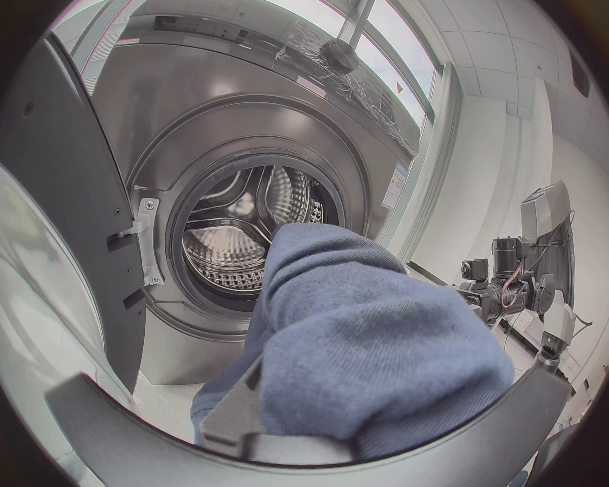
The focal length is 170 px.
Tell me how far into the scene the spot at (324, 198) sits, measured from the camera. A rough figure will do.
297 mm, roughly.

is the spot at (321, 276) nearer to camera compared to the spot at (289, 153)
yes

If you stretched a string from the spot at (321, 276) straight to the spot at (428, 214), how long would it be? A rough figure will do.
That's roughly 2470 mm.

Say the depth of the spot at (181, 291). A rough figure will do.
226 mm, roughly.

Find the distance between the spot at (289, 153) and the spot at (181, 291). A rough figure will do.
My estimate is 276 mm.

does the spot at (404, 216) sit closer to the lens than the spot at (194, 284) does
no

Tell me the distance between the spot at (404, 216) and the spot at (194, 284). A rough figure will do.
approx 2045 mm

